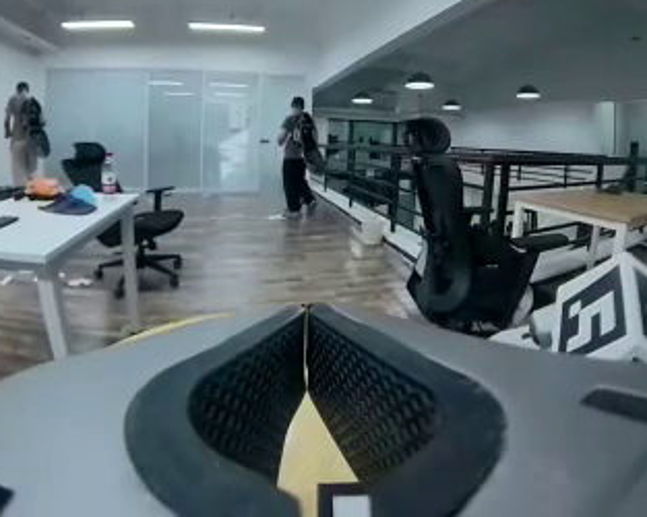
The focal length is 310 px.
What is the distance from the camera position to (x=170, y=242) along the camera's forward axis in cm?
307.8

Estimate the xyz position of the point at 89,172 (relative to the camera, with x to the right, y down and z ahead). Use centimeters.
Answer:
(-179.1, -54.3, 198.6)

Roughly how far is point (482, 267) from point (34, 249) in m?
1.51

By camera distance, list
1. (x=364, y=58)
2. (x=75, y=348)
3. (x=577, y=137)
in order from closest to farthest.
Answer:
1. (x=75, y=348)
2. (x=364, y=58)
3. (x=577, y=137)

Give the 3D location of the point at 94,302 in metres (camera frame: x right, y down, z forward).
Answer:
(-1.519, 0.392, 1.900)

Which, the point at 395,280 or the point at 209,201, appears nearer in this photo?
the point at 395,280

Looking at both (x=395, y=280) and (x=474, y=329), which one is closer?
(x=474, y=329)

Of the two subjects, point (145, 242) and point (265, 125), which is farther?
point (265, 125)

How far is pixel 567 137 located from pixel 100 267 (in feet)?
29.64

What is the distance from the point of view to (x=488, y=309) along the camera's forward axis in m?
1.24

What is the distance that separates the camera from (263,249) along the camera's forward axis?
10.339 ft

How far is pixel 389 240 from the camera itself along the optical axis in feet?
11.09

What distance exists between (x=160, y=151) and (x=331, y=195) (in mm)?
3443

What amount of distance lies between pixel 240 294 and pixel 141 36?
5774 millimetres

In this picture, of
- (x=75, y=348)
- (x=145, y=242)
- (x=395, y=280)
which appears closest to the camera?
(x=75, y=348)

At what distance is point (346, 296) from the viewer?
7.679ft

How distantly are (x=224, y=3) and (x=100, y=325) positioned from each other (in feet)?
18.95

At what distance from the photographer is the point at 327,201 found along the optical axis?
5.44m

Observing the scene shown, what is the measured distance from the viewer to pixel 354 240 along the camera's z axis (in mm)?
3544

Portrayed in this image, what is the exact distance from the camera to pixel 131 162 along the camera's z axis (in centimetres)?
525.2

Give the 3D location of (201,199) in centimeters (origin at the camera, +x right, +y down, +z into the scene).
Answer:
(-213.3, -95.1, 519.4)

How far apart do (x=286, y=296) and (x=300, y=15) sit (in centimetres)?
566.7

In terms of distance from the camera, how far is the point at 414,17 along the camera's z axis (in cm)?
226.8
